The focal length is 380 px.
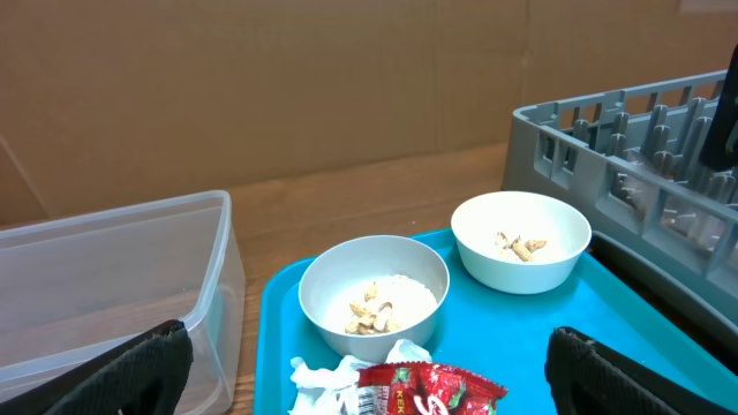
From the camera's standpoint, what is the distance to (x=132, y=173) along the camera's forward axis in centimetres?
58.4

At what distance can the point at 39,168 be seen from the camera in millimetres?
562

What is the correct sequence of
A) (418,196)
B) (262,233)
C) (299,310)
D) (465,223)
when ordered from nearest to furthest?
(299,310) → (465,223) → (262,233) → (418,196)

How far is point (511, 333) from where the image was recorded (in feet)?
0.970

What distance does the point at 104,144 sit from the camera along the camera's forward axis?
0.557 metres

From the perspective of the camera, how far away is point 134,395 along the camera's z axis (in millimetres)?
74

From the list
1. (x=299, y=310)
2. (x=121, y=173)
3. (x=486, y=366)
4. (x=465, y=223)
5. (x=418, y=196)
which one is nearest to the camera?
(x=486, y=366)

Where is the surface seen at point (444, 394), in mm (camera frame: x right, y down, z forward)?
(37, 93, 187)

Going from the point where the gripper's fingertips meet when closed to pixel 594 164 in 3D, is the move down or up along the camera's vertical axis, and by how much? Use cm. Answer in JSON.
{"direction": "up", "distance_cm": 7.5}

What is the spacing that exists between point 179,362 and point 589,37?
27.41 inches

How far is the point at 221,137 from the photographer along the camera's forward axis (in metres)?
0.576

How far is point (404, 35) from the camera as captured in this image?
54.0 centimetres

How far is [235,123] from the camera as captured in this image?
22.39 inches

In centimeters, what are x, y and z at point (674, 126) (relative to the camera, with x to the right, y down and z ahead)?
(39.3, -10.7, 47.9)

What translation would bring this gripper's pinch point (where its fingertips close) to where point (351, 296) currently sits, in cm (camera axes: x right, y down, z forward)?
(-1.6, 4.5, 24.3)

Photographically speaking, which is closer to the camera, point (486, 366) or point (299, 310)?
point (486, 366)

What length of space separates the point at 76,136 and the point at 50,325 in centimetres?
31.0

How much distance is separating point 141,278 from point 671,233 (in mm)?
471

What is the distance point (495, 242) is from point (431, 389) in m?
0.226

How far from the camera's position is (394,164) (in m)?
0.614

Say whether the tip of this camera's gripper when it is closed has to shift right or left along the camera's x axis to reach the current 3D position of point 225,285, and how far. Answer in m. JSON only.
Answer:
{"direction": "left", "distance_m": 0.111}

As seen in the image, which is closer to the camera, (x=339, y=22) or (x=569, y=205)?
(x=569, y=205)

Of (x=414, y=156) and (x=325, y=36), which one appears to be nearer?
(x=325, y=36)

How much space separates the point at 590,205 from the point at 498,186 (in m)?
0.169

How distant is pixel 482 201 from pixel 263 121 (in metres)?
0.356

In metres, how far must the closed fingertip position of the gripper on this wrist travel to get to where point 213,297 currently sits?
0.177

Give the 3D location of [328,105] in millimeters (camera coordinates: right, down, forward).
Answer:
(-64, -159, 574)
